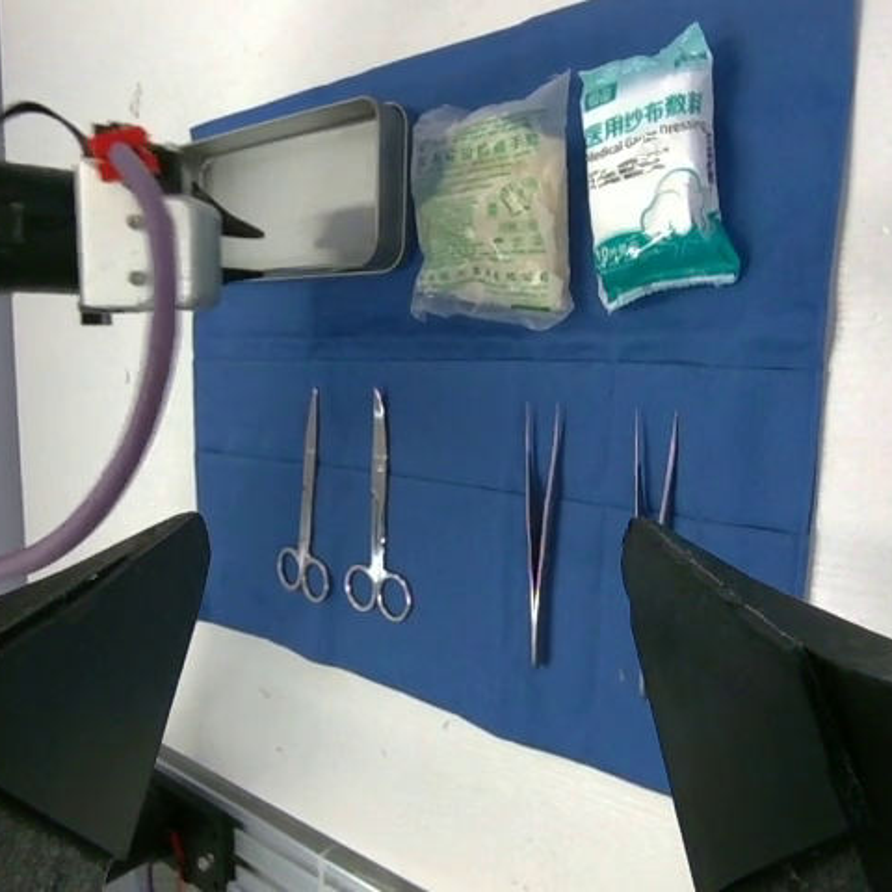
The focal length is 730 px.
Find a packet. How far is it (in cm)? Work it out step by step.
Pixel: (658, 236)
Opposite edges: (638, 57), (671, 287)
Apparent span = √((671 − 638)² + (287 − 57)²) = 232 px
Real span ≈ 9.6 cm
Depth = focal length × real span ÷ apparent span = 730 × 9.6 ÷ 232 = 30.2 cm
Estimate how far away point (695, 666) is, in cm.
10.6
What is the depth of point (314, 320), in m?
0.459
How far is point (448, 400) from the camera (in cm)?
39.6
